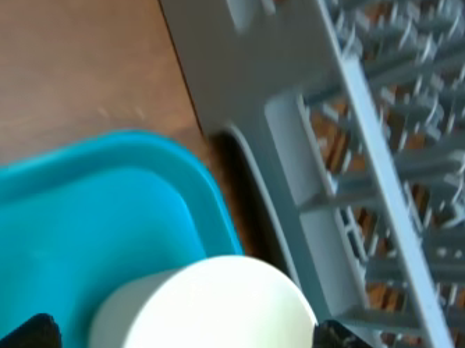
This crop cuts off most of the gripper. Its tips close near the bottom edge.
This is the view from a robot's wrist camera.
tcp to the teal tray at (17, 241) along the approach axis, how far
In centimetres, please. To be level with the teal tray at (17, 241), the gripper must still advance 10.2cm.
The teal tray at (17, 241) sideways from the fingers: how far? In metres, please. The lateral move that lines the hand up with the teal tray at (17, 241) is 0.078m left.
